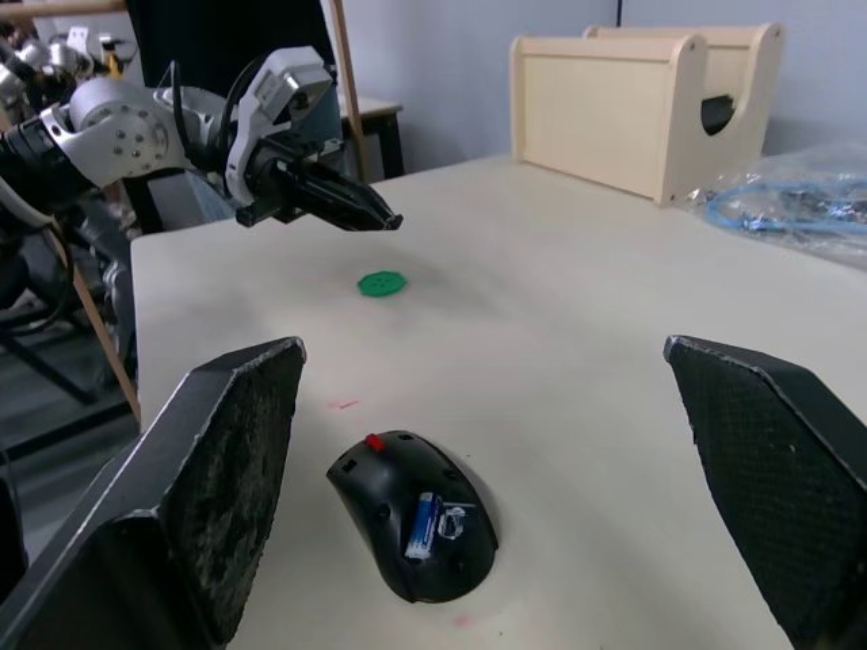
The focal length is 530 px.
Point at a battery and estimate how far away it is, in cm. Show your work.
Location: (424, 526)
Opposite edges: (415, 560), (432, 493)
Span in the image = √((432 - 415)² + (560 - 493)²) = 69 px
Real span ≈ 3.1 cm
Depth = focal length · real span / span in the image = 530 · 3.1 / 69 = 23.8 cm
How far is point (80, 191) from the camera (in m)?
0.385
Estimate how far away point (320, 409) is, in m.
0.362
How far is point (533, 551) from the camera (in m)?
0.256
